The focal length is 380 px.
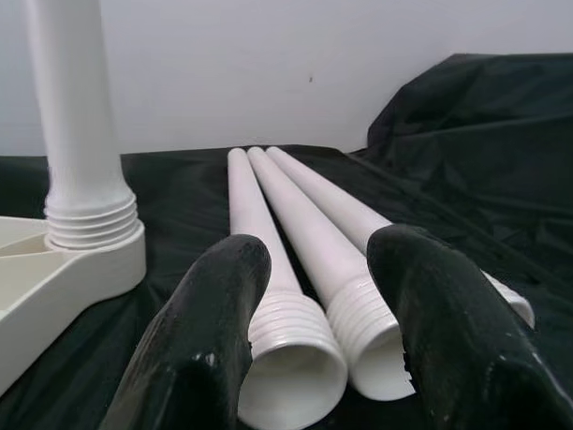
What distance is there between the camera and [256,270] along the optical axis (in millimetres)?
85

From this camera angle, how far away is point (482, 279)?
2.70 inches

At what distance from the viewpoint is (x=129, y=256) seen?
0.810 ft

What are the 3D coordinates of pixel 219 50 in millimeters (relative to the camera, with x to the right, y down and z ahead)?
(-87, -214, 478)

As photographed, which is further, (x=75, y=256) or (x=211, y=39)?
(x=211, y=39)

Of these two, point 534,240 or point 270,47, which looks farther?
point 270,47

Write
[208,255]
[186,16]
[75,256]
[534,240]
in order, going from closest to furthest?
1. [208,255]
2. [75,256]
3. [534,240]
4. [186,16]

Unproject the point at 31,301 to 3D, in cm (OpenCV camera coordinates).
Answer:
(-12.7, 4.3, 18.6)

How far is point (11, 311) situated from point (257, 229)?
140 millimetres

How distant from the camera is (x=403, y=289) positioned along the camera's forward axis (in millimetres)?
80

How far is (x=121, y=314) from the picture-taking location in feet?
0.75

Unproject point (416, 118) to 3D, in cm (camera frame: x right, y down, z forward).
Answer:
(18.5, -13.8, 52.8)

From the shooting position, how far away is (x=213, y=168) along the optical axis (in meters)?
0.48

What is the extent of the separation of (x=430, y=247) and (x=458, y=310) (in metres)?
0.02

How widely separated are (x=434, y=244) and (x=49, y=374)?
19.4 cm

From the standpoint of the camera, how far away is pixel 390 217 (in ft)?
1.20

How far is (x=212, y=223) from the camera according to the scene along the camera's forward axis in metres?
0.36

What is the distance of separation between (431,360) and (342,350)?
7.9 centimetres

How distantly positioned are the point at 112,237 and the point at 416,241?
0.677 feet

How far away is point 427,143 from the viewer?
0.48 meters

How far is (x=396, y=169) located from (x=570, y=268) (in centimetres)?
26.2

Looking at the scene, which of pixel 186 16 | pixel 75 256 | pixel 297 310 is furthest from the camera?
pixel 186 16

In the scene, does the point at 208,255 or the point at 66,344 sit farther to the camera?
the point at 66,344
